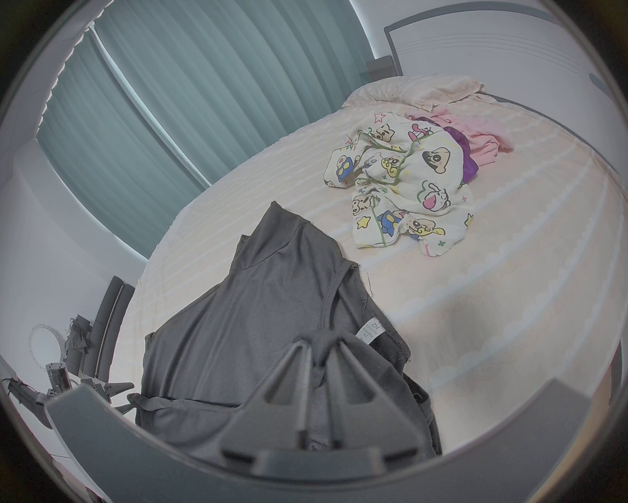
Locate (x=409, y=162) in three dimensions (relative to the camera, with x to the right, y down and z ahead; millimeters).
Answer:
(133, -123, 198)

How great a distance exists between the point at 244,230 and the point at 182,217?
0.933 m

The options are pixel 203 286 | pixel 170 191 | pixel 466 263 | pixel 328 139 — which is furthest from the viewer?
pixel 170 191

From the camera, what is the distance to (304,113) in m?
1.142

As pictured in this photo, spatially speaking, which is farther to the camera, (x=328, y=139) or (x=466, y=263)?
(x=328, y=139)

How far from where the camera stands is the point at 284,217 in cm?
31.3

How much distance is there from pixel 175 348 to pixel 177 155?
1597 mm

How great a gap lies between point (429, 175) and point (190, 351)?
1.602 ft

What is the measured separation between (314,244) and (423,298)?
0.531 ft

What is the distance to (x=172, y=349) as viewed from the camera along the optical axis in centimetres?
26.9

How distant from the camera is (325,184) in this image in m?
0.373

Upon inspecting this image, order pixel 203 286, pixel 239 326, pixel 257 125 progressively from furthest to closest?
1. pixel 257 125
2. pixel 203 286
3. pixel 239 326

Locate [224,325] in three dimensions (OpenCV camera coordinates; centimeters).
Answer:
(-15.1, 12.3, 25.2)

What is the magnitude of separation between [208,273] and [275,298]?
0.247 m

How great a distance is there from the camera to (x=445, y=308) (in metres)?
0.145

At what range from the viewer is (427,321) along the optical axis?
0.147m

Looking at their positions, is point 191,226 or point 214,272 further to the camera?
point 191,226

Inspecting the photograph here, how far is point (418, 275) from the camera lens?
0.178 meters

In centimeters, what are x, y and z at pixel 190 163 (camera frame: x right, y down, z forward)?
(-108.1, -77.0, 117.5)

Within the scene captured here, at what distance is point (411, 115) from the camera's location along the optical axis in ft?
0.871

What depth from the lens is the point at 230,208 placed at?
0.574 metres

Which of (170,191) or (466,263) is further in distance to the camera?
(170,191)

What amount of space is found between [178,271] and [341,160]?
0.599m
